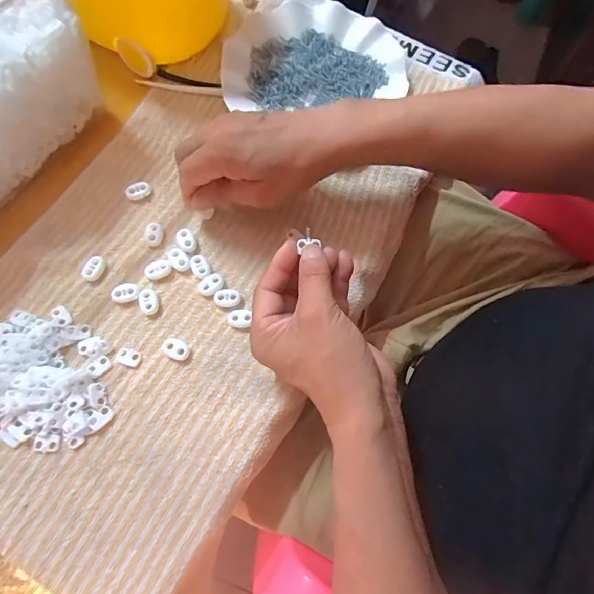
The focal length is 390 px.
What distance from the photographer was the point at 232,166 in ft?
0.92

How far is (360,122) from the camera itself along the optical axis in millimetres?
284

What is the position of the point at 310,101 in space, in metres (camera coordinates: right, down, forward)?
(0.014, -0.200, 0.396)

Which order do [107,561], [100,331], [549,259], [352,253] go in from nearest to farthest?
[107,561] < [100,331] < [352,253] < [549,259]

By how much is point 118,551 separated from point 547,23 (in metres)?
1.60

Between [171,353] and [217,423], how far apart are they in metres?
0.07

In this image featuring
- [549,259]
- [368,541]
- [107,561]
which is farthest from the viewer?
[549,259]

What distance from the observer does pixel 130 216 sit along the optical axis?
13.83 inches

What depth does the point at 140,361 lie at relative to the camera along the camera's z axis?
0.31m

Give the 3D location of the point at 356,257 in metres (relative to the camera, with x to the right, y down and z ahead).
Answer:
(0.054, -0.036, 0.354)

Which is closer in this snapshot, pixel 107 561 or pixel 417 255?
pixel 107 561

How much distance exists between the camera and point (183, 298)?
33.0cm

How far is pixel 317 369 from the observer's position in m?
0.24

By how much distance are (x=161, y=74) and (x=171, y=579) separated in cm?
44.9

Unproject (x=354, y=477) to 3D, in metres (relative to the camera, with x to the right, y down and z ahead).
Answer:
(0.034, 0.107, 0.230)

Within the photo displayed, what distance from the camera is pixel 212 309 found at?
32.9cm

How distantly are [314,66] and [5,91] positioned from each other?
275 millimetres

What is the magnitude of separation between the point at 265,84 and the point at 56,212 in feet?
0.77

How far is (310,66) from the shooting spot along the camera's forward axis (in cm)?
40.2

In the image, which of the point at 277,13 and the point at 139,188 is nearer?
the point at 139,188

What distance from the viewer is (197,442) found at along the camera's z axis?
293 millimetres

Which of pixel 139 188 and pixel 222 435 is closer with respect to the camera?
pixel 222 435

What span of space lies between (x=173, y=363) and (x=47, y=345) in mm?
98
